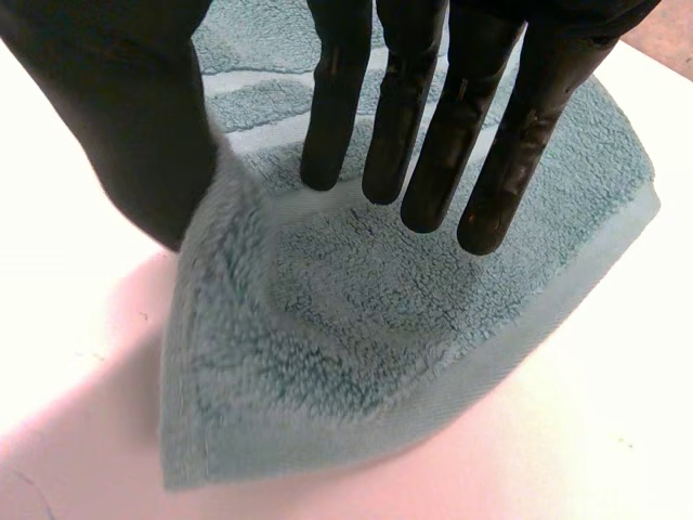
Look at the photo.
Checking: how far is the surface at x=672, y=179 from the surface at x=667, y=44?
=> It comes to 405 mm.
Checking: how far is the surface at x=689, y=213 from the surface at x=688, y=220?
=> It comes to 13 mm.
I'd like the distance from the camera to the surface at x=672, y=179.
=> I'd say 308 mm.
Guess how far the surface at x=688, y=220 is from the lens.
=> It's about 267 mm away.
